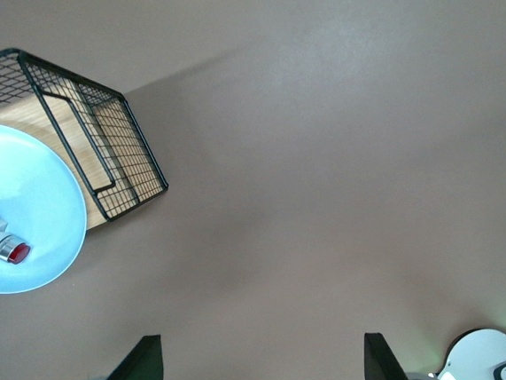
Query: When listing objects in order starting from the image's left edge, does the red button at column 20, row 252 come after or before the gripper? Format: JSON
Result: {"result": "before"}
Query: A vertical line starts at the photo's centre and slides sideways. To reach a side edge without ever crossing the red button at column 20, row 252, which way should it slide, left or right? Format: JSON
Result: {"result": "right"}
